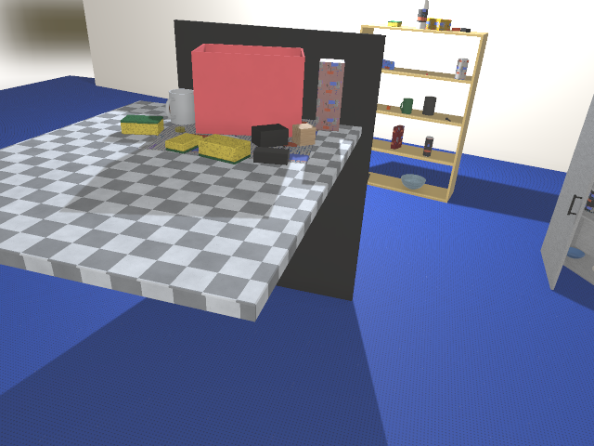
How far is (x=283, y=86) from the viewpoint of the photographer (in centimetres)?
124.1

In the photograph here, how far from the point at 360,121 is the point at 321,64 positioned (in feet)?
1.549

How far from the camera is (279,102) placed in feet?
4.135

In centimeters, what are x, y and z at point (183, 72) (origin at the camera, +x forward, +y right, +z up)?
(184.4, -46.2, 61.3)

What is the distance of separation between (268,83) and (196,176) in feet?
1.267

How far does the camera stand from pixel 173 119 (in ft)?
4.424

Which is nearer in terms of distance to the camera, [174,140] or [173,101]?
[174,140]

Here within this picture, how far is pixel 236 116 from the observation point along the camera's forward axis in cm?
127.6

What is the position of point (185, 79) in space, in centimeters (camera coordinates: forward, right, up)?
(185.6, -45.8, 58.7)

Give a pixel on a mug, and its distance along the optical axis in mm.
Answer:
[181,107], 1342 mm

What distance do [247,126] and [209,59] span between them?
20.3cm

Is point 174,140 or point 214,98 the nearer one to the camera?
point 174,140

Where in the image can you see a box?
[329,94]

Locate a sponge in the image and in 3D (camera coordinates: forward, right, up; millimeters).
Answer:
[142,124], at (1245, -424, 269)

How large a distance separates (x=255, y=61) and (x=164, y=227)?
0.616m

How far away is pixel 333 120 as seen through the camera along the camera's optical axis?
1.369m

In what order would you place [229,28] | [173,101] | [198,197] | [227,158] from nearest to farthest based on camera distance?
[198,197]
[227,158]
[173,101]
[229,28]

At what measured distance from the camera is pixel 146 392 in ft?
5.191

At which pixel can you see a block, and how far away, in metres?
(303, 134), 1.224 metres

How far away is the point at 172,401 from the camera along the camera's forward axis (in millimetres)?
1552

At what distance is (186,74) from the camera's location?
1.846 m
